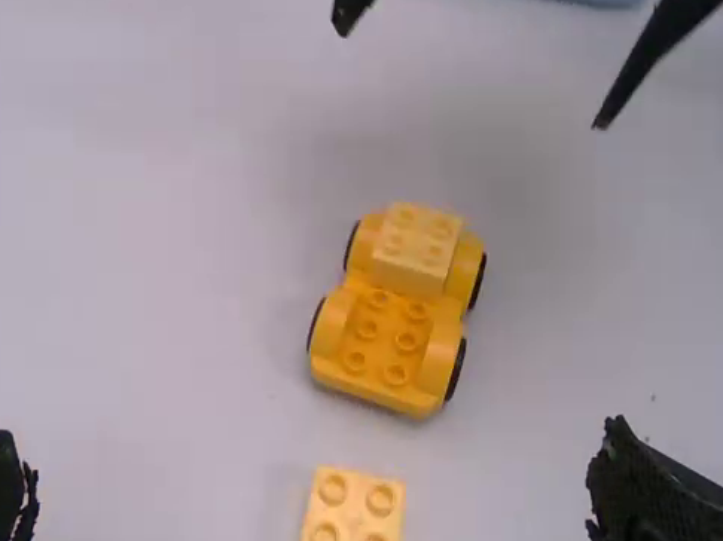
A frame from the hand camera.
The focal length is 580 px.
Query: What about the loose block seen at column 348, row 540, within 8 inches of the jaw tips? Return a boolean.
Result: true
